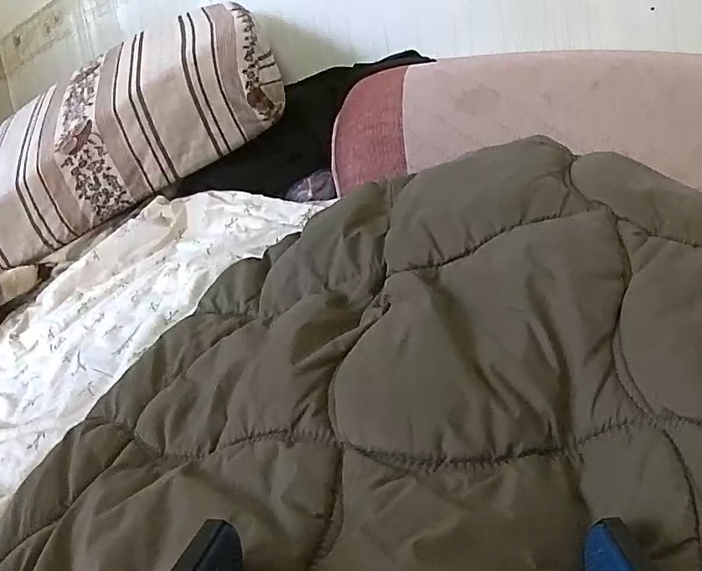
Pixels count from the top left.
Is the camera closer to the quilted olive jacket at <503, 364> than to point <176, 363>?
yes
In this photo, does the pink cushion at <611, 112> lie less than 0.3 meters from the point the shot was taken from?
no
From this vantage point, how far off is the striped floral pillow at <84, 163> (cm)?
approx. 62.6 centimeters
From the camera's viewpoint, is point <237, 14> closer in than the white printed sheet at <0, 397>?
no
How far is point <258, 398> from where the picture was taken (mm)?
approx. 172 millimeters
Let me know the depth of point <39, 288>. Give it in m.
approx. 0.645 meters
